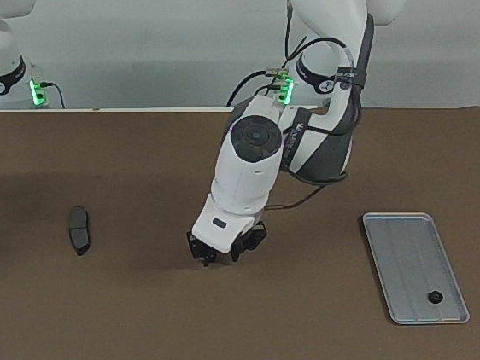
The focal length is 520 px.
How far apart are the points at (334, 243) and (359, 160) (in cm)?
23.7
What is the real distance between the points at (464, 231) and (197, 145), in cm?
57.6
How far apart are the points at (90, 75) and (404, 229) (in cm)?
129.2
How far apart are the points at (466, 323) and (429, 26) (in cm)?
130.0
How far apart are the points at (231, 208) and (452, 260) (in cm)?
52.7
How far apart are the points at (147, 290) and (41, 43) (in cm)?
120.2
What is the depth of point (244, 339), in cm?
91.7
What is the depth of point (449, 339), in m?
0.921
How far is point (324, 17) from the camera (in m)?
0.749
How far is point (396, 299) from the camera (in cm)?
95.5
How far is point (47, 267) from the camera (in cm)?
99.0
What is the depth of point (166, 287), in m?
0.970
